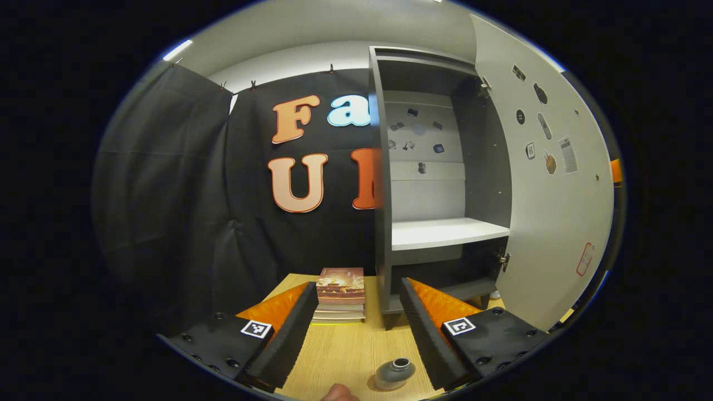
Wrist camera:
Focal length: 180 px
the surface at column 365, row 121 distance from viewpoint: 83.7 cm
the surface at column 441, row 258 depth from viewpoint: 65.5 cm
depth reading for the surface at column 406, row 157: 66.0 cm
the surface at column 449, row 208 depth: 66.9 cm
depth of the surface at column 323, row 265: 89.4 cm
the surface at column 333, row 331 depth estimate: 42.9 cm
